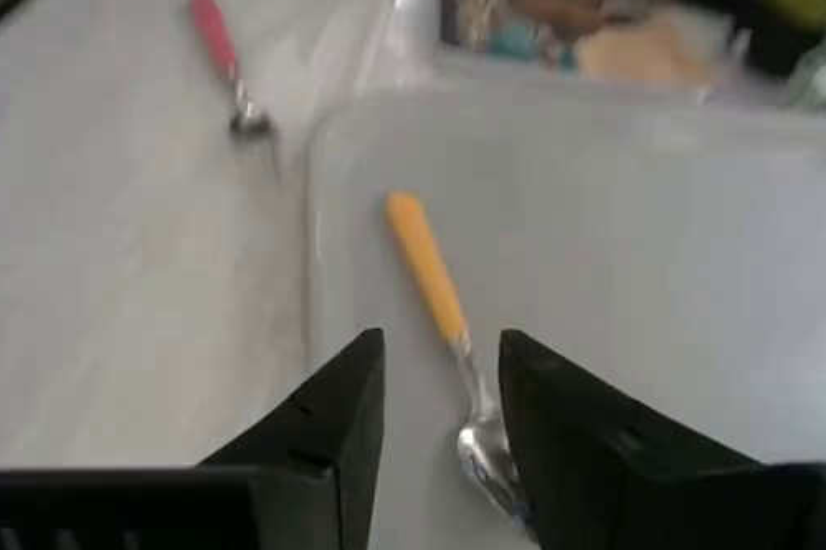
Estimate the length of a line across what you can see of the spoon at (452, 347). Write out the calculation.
True span ≈ 17.4 cm
Endpoints: (405, 194), (504, 511)
Apparent span = sqrt((504 - 405)^2 + (511 - 194)^2) = 332 px
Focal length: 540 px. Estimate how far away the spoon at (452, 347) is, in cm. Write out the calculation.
Distance from the camera = focal length * true span / apparent span = 540 * 17.4 / 332 = 28.3 cm
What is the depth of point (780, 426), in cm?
27.0
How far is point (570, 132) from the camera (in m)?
0.374
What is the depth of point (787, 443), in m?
0.265
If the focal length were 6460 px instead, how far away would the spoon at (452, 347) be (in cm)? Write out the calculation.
Distance from the camera = focal length * true span / apparent span = 6460 * 17.4 / 332 = 338.6 cm
